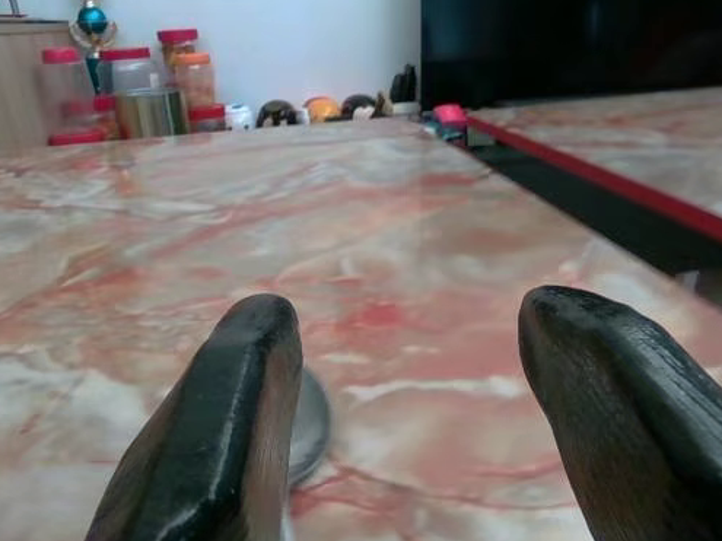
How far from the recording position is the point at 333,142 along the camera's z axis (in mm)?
722

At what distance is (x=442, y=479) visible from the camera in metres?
0.193

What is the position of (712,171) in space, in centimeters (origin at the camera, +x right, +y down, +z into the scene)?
(29.8, -8.4, 50.2)

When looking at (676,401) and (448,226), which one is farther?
(448,226)

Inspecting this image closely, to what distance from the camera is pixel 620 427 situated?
0.069 metres

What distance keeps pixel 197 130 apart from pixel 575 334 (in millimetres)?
1422

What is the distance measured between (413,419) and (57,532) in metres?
0.124

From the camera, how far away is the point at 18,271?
0.384 meters

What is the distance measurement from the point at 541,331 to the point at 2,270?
0.400 metres

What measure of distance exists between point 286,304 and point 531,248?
298 mm

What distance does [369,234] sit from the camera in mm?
411

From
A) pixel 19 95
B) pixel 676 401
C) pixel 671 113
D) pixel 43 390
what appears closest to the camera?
pixel 676 401

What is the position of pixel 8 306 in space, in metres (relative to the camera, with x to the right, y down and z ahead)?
(-0.204, 0.021, 0.334)

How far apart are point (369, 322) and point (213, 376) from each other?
22.2 cm

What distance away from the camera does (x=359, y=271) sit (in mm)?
349

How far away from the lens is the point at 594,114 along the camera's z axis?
819 millimetres

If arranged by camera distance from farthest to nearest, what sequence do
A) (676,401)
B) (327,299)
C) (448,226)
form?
(448,226)
(327,299)
(676,401)

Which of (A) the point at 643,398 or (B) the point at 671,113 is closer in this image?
(A) the point at 643,398

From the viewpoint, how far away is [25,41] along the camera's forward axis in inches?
43.77

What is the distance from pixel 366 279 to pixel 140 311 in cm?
12.6

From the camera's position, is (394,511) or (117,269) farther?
(117,269)

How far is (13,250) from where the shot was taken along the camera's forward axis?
42.4cm

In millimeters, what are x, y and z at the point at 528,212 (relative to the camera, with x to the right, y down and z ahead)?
(123, -43, 436)
